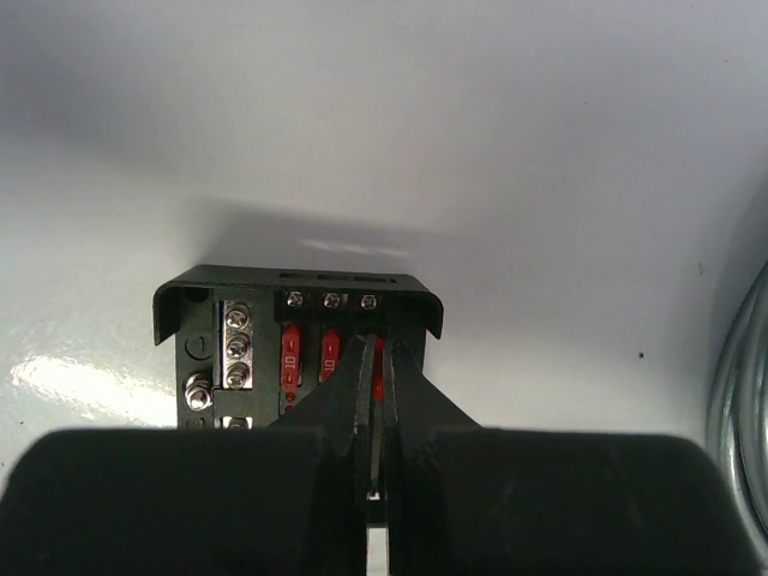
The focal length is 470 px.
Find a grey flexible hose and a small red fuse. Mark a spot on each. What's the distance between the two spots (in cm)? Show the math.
Grey flexible hose: pixel (737, 425), depth ~ 19.9 cm
Small red fuse: pixel (292, 335), depth ~ 15.1 cm
Difference across the image ~ 18.5 cm
Depth difference = 19.9 - 15.1 = 4.8 cm
Straight-line distance = sqrt(difference across the image**2 + depth difference**2) = sqrt(18.5**2 + 4.8**2) = 19.1 cm
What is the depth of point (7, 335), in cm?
16.8
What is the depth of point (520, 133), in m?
0.17
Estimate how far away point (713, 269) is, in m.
0.20
